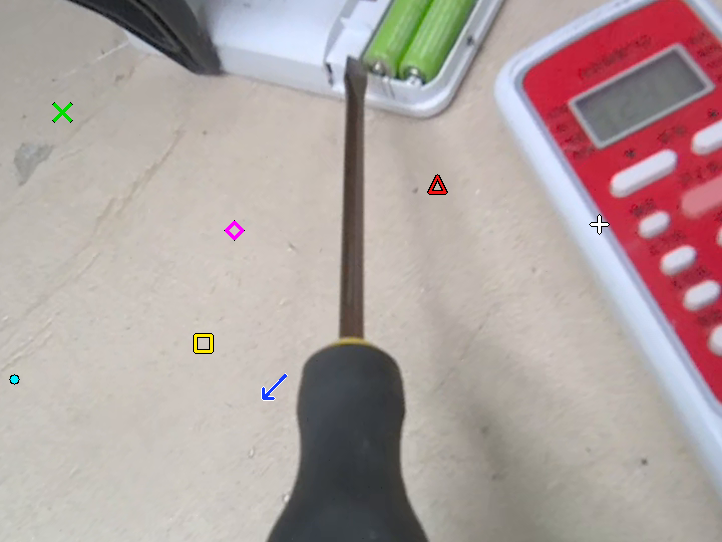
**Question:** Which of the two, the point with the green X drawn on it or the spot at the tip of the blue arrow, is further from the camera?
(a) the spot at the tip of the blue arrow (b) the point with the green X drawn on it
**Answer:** (b)

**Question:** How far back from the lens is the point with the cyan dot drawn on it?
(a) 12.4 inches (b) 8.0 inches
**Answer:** (b)

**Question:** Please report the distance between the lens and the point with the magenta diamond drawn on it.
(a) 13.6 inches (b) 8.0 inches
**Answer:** (b)

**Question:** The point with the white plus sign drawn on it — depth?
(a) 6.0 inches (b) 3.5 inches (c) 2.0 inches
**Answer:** (a)

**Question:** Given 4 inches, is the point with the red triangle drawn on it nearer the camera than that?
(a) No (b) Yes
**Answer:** (a)

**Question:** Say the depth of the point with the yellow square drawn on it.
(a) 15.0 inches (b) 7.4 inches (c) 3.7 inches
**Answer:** (b)

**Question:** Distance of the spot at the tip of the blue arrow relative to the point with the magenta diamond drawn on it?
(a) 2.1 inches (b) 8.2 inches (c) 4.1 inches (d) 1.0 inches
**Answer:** (a)

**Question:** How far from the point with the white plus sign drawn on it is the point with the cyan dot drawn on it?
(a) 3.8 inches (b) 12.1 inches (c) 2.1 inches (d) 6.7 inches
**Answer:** (d)

